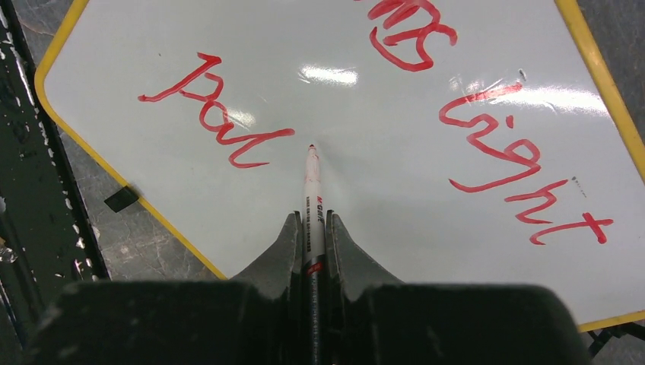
the surface at (246, 160) z-depth: 21.0 cm
the marker at (312, 190) z-depth: 15.6 cm
the surface at (617, 268) z-depth: 18.8 cm
